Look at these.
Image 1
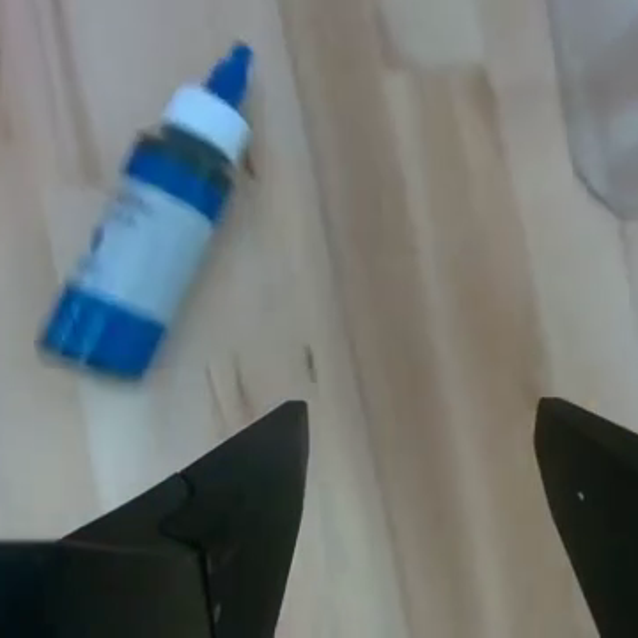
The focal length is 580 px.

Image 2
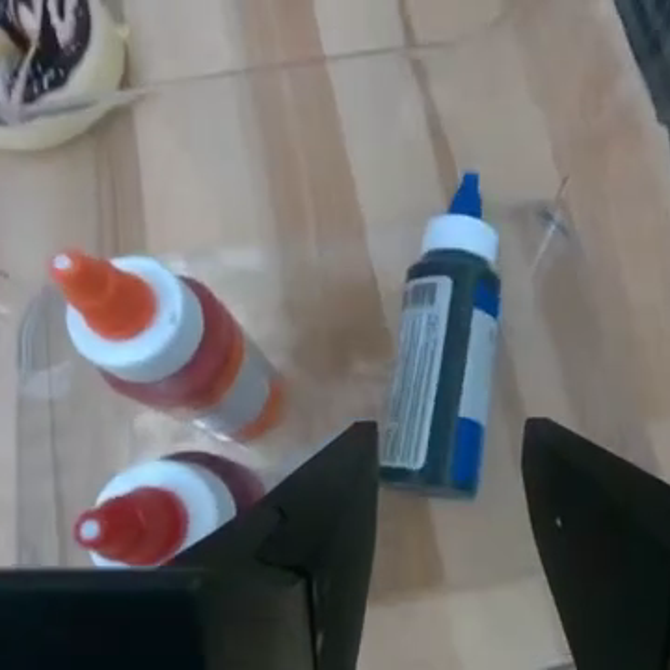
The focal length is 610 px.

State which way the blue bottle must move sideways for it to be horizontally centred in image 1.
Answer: right
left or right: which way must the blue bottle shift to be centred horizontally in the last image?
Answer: left
